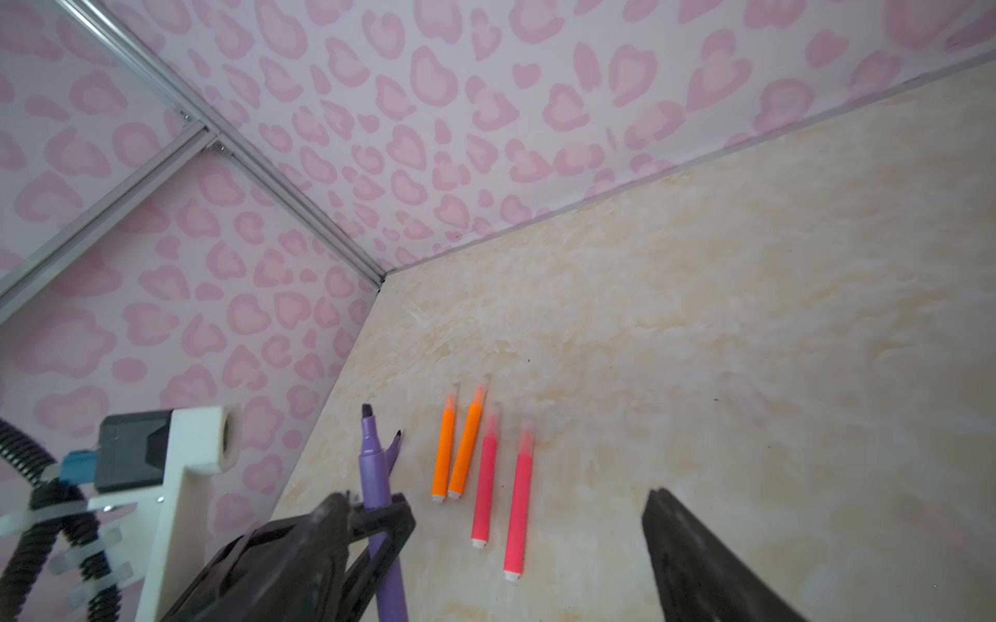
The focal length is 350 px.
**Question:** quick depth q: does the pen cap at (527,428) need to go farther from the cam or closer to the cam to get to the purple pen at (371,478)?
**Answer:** Closer

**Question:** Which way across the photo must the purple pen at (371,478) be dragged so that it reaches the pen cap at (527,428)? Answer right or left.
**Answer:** Right

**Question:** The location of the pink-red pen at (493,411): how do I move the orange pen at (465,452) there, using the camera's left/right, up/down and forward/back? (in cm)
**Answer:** Right: 3.2 centimetres, then up: 3.7 centimetres, then forward: 2.4 centimetres

